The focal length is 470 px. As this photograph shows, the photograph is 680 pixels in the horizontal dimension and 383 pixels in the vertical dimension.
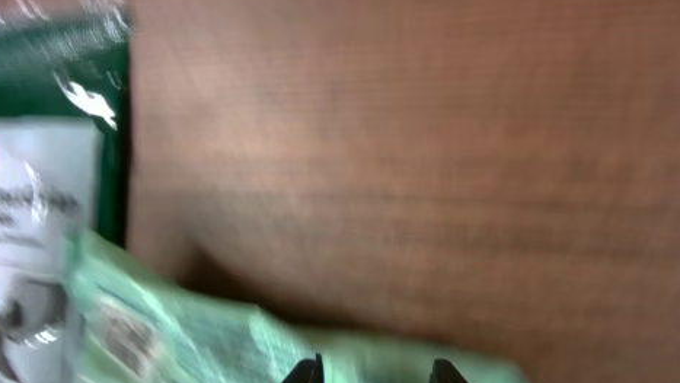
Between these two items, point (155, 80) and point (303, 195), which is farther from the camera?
point (155, 80)

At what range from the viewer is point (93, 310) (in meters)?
0.150

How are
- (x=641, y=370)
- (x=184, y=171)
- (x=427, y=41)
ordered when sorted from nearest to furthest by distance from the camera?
(x=641, y=370), (x=427, y=41), (x=184, y=171)

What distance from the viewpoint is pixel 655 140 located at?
0.363ft

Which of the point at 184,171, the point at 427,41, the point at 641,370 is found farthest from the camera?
the point at 184,171

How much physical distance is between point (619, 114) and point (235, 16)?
117 millimetres

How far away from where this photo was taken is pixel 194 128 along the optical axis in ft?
0.523

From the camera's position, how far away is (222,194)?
0.155 m

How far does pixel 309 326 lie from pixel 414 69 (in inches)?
3.21

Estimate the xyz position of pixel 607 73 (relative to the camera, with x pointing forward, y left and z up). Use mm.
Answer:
(115, -68, 30)

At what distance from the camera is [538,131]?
0.396ft

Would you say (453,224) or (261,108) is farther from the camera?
(261,108)

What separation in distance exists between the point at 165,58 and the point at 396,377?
12.6cm

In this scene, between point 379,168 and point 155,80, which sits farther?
point 155,80

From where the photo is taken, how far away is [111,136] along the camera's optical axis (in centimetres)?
16.7

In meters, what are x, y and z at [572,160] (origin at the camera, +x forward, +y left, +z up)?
(0.117, -0.060, 0.008)

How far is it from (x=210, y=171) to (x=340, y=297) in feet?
0.194

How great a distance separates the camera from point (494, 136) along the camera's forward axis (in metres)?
0.125

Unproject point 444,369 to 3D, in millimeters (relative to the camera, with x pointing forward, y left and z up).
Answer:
(83, -19, -32)

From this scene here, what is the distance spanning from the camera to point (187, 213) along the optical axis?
0.159 m

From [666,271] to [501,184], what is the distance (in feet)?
0.148

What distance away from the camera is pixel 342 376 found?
0.413 feet
